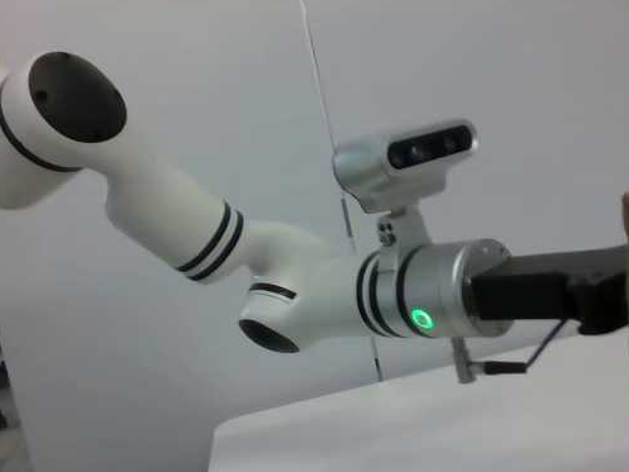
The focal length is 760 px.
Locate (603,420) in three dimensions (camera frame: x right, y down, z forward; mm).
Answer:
(237, 152, 629)

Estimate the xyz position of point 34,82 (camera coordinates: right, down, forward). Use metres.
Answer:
(-0.166, -0.091, 0.463)

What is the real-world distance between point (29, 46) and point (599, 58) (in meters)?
0.624

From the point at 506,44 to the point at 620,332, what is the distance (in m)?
0.346

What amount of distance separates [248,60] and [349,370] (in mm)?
365

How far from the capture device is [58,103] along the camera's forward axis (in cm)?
46.8

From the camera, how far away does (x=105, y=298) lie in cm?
84.5

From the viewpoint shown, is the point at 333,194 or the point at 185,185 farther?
the point at 333,194

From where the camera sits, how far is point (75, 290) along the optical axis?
0.842 m

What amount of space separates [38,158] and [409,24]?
1.629ft

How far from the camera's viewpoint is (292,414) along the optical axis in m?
0.811

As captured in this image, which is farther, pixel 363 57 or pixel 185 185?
pixel 363 57

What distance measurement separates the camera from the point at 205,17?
2.724 feet

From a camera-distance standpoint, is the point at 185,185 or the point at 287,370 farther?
the point at 287,370

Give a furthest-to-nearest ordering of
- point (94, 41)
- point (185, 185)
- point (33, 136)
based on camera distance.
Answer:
point (94, 41) > point (185, 185) > point (33, 136)

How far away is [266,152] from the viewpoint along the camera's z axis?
849 millimetres

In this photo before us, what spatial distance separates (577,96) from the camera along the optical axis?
874 mm

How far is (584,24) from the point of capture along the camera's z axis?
86.6 centimetres

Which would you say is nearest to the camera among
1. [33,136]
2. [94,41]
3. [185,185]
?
[33,136]

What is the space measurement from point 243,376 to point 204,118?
0.291 meters

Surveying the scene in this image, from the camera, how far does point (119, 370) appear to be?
0.855 metres

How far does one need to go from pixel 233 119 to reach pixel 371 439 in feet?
1.227

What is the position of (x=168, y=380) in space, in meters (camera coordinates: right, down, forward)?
(-0.162, 0.161, 0.860)
